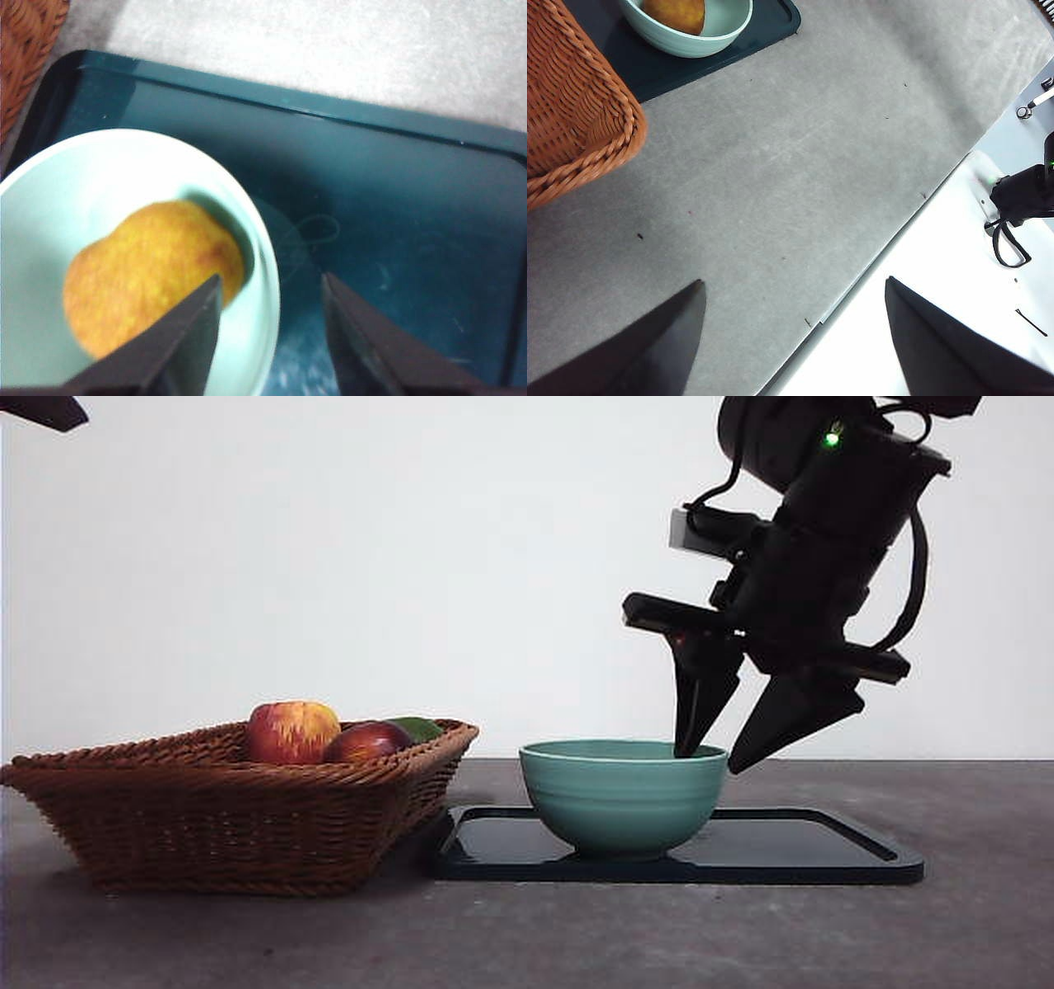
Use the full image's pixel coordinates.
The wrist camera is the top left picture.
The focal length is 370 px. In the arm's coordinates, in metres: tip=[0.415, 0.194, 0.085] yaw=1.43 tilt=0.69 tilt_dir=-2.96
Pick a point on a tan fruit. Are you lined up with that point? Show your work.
Tan fruit: at (149, 276)
Spot straight below the gripper: (273, 286)
Error right in the picture ≈ -0.046 m
Error up in the picture ≈ 0.003 m
Picture right, in the arm's axes = (cos(yaw), sin(yaw)) = (cos(1.43), sin(1.43)) = (0.140, 0.990)
Picture up, in the arm's axes = (-sin(yaw), cos(yaw)) = (-0.990, 0.140)
Move = error right × picture right + error up × picture up = -0.046 × (0.140, 0.990) + 0.003 × (-0.990, 0.140) = (-0.009, -0.045) m
Goal = tip + move = (0.415, 0.194) + (-0.009, -0.045) = (0.406, 0.149) m
Distance to move = √((-0.009)² + (-0.045)²) = 0.046 m
Lined up (within 0.02 m)? 0.046 ≥ 0.02, so no
